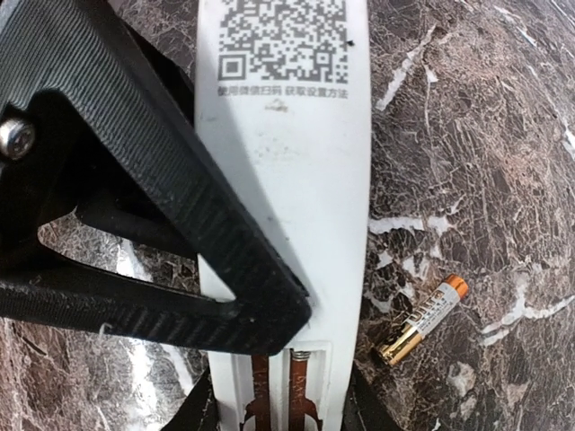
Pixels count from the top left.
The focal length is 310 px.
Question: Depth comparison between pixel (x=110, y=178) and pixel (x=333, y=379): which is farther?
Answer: pixel (x=110, y=178)

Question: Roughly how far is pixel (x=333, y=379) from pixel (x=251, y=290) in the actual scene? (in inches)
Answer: about 1.6 inches

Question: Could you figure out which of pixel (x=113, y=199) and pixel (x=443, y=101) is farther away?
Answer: pixel (x=443, y=101)

